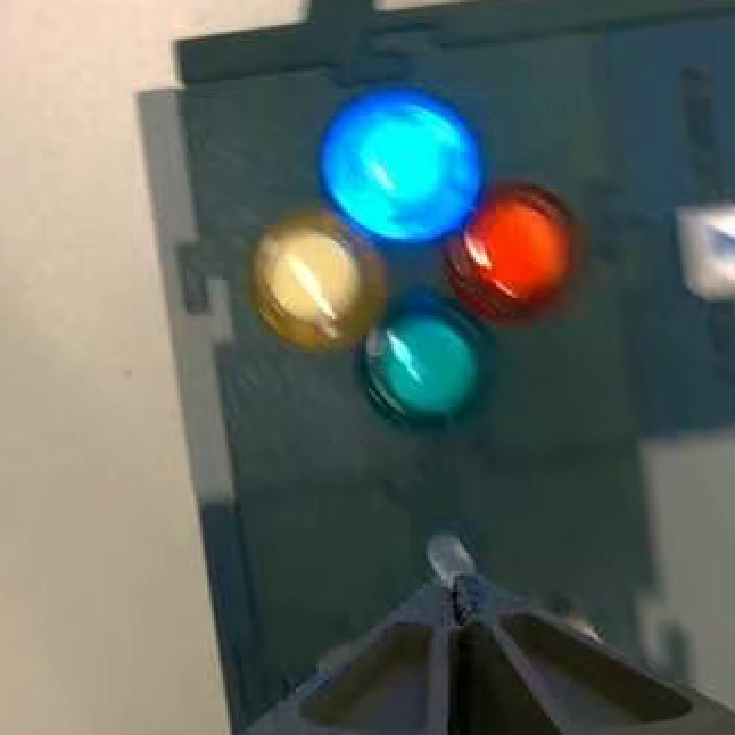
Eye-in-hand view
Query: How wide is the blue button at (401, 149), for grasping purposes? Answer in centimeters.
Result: about 3.7 centimetres
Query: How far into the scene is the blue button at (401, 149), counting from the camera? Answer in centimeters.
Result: about 22.1 centimetres
